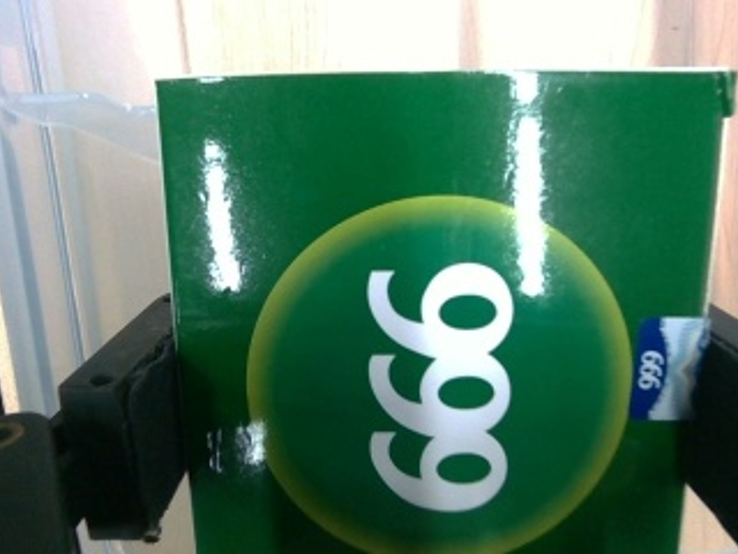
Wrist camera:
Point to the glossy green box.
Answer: x=443, y=287
